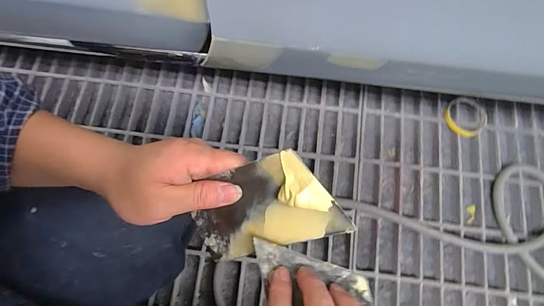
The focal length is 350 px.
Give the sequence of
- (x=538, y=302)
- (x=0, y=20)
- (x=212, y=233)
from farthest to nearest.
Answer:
(x=538, y=302) → (x=0, y=20) → (x=212, y=233)

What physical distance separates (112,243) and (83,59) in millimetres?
600

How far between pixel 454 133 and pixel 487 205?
6.14 inches

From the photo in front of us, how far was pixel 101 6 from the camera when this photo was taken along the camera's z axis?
33.2 centimetres

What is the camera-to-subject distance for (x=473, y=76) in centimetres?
35.7

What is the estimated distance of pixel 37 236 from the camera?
31.7 cm

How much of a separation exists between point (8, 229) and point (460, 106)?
2.559 feet

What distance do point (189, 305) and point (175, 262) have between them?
0.270 meters

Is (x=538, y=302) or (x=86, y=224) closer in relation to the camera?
(x=86, y=224)

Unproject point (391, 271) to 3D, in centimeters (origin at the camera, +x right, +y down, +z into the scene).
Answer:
(22.5, 22.2, 66.0)

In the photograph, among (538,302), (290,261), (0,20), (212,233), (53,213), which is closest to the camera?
(290,261)

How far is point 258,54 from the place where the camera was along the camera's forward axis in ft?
1.161

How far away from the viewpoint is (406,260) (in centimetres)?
67.3

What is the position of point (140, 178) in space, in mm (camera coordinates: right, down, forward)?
(-89, 17, 238)

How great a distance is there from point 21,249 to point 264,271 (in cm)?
22.4

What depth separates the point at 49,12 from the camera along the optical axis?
0.357 meters

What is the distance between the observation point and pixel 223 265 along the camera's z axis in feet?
2.187

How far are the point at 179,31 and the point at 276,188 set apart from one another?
216mm

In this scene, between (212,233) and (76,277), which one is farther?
(76,277)

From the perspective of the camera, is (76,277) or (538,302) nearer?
(76,277)

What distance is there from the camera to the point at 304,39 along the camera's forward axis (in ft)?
1.044

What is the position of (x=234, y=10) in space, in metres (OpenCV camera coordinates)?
(-0.032, -0.119, 0.295)

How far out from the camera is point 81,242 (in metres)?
0.331
